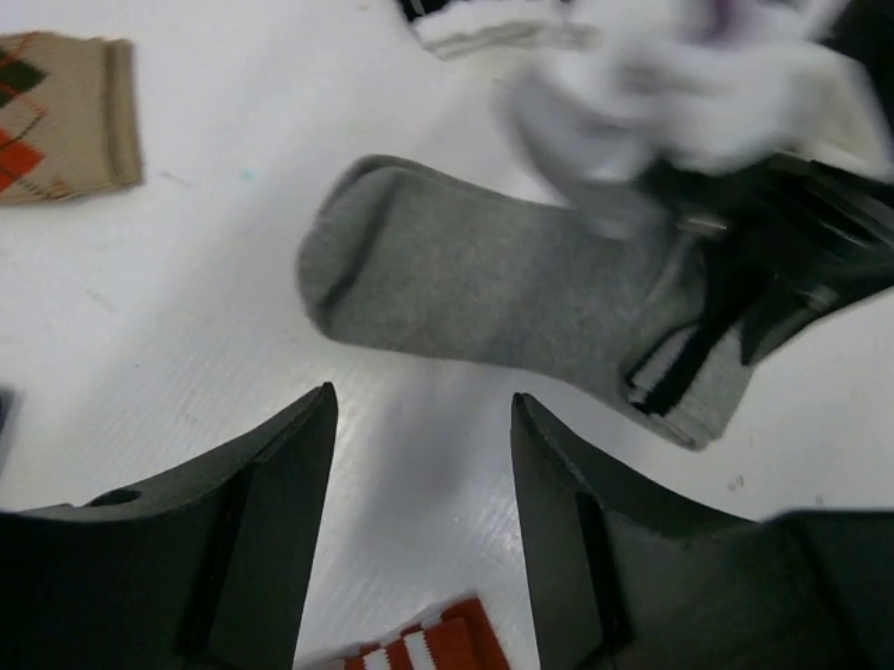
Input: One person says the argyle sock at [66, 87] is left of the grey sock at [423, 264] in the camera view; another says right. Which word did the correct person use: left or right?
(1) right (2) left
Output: 2
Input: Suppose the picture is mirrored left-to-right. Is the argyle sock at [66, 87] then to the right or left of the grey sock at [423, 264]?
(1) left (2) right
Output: 2
